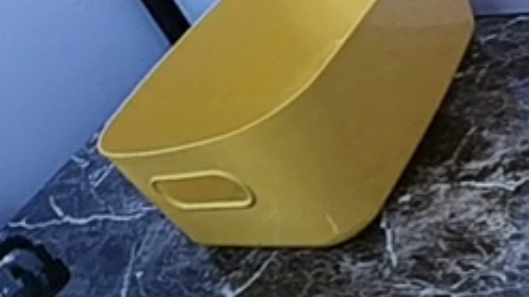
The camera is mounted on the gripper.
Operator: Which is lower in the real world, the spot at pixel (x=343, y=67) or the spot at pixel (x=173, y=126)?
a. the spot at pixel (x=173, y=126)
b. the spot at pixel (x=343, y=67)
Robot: a
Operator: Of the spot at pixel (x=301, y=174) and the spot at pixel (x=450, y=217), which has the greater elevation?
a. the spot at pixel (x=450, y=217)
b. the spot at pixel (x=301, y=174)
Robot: b
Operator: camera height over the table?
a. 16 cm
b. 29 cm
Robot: b
